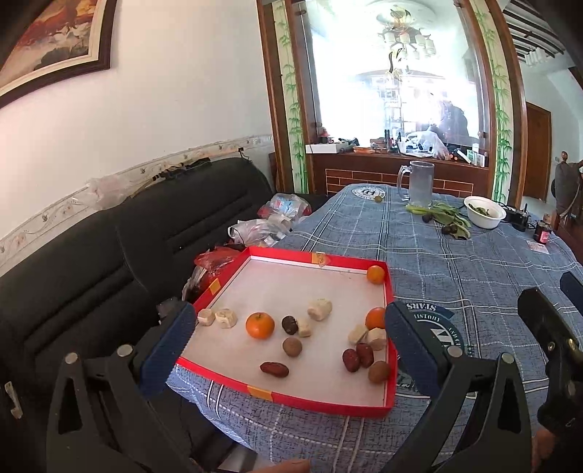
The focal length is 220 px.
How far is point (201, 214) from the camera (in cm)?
103.2
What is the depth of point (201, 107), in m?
1.147
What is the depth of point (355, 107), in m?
1.290
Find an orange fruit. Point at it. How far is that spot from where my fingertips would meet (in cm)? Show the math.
Where the fingertips would meet: pixel (288, 298), depth ≈ 13.1 cm
Orange fruit: pixel (259, 326), depth ≈ 24.7 cm
Ahead = object depth − fingertip depth = 24.7 − 13.1 = 11.6 cm
Right of the fingertips ≈ -3.4 cm
Down from the fingertips ≈ 6.6 cm
Straight-line distance = √(ahead² + right² + down²) = √(11.6² + (-3.4)² + 6.6²) = 13.8 cm
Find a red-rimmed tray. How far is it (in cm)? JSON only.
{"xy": [276, 281], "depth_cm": 36.8}
